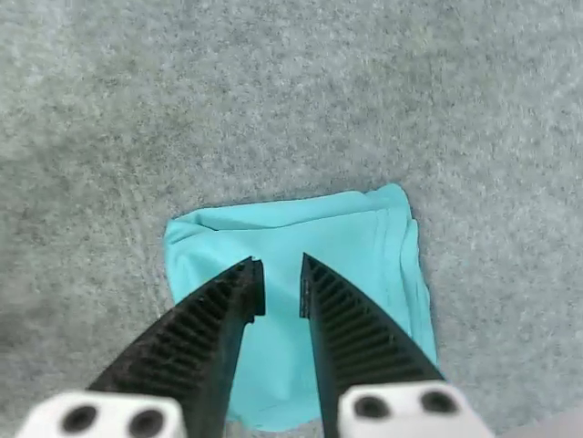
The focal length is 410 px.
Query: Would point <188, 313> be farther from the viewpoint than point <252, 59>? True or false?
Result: False.
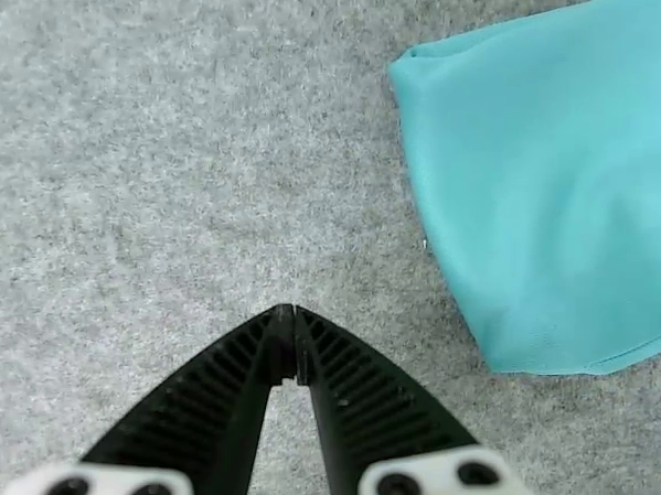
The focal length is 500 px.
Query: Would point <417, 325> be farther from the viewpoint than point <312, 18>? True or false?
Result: True.
